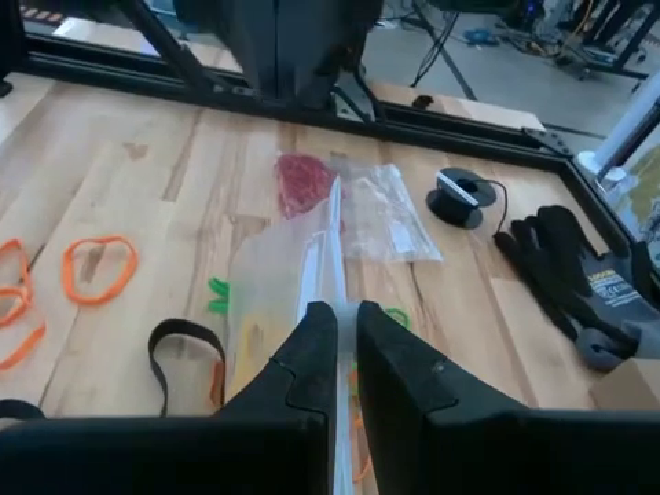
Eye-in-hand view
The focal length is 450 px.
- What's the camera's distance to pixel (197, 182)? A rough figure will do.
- about 18in
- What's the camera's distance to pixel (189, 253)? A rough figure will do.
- about 15in
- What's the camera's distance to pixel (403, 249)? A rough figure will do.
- about 18in
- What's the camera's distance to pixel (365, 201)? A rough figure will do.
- about 19in
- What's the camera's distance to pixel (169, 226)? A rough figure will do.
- about 15in
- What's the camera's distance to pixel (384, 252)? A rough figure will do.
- about 17in
